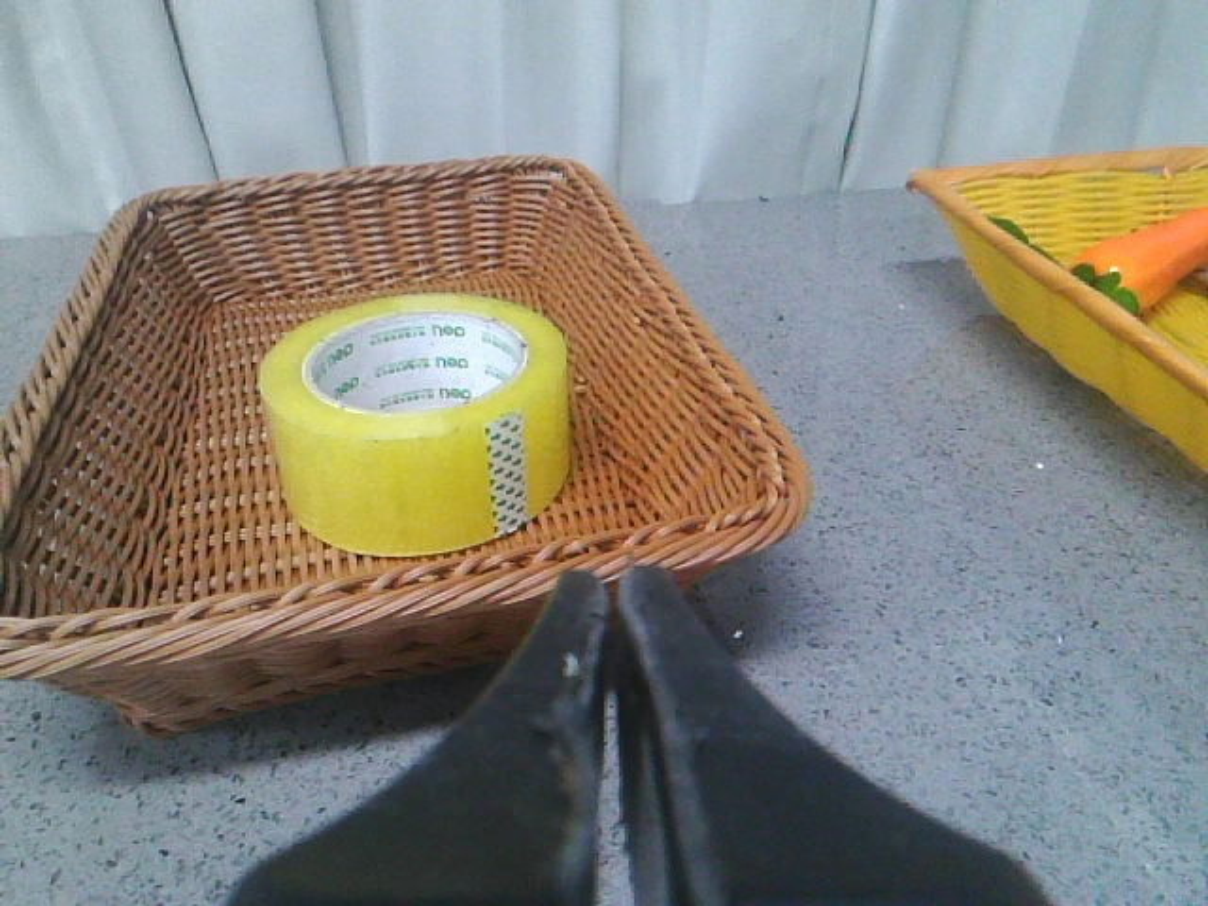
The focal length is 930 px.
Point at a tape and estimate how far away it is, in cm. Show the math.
Pixel: (408, 461)
Endpoints: (271, 437), (568, 410)
Apparent size = sqrt((568 - 271)^2 + (437 - 410)^2) = 298 px
Actual size: about 10.2 cm
Depth = focal length * actual size / apparent size = 930 * 10.2 / 298 = 31.8 cm
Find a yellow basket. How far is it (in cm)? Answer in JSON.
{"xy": [1067, 202], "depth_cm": 52.2}
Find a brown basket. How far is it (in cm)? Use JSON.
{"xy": [119, 542], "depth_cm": 31.5}
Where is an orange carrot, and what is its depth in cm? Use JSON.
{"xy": [1156, 255], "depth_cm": 47.1}
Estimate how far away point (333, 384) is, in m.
0.357
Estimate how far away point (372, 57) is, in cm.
58.0
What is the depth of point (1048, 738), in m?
0.279
